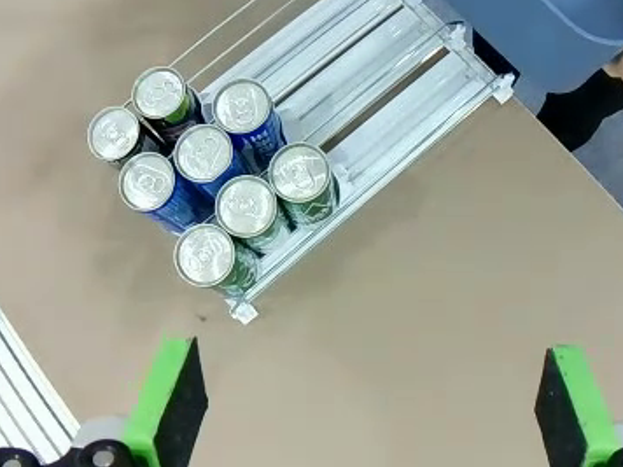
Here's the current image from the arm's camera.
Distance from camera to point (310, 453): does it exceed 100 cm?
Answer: Nope.
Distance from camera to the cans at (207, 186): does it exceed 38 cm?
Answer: Yep.
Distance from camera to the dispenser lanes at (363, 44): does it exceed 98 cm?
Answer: Nope.
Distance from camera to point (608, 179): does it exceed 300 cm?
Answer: Nope.
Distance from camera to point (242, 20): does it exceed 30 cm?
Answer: Yep.
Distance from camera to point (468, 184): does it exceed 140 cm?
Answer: Nope.
